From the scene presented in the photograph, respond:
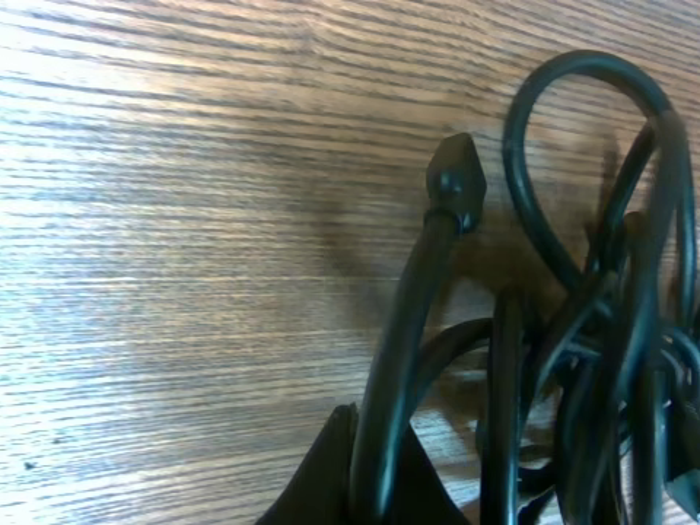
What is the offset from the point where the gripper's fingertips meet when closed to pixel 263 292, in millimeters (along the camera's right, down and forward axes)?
(-25, -27, 24)

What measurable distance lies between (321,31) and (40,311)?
8.8 centimetres

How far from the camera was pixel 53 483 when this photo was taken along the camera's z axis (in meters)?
0.112

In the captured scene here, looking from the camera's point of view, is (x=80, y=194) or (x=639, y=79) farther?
(x=639, y=79)

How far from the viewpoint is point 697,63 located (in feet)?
0.492

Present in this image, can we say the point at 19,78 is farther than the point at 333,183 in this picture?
No

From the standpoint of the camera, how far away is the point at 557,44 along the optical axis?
0.430 feet

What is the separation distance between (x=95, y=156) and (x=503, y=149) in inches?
3.98

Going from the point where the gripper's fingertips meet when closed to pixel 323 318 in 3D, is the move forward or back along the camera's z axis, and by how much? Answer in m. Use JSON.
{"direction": "forward", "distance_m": 0.031}

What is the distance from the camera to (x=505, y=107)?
5.10 inches

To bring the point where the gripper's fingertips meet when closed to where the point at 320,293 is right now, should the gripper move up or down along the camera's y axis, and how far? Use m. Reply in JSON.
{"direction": "up", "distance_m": 0.026}

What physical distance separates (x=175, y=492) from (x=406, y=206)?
9.5 cm

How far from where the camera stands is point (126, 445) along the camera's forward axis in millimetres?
116

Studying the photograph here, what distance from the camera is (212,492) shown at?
126mm

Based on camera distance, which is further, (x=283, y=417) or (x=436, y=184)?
(x=283, y=417)

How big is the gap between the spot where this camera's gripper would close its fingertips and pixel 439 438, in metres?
0.063

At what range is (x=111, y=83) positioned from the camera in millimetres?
98

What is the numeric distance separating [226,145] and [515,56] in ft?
0.267

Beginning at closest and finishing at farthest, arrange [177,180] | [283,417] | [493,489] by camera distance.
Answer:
1. [493,489]
2. [177,180]
3. [283,417]

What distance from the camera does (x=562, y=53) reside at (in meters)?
0.132

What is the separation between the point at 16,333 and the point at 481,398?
12.6cm

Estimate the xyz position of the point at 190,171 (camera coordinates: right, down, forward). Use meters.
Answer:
(-0.035, -0.020, 0.107)

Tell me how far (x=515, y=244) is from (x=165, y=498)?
11.9cm

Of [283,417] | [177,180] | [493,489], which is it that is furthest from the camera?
[283,417]

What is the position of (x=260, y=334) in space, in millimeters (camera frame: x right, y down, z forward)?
(-23, 18, 121)

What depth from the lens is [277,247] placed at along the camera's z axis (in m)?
0.117

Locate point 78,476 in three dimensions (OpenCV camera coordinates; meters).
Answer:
(-0.064, 0.051, 0.114)
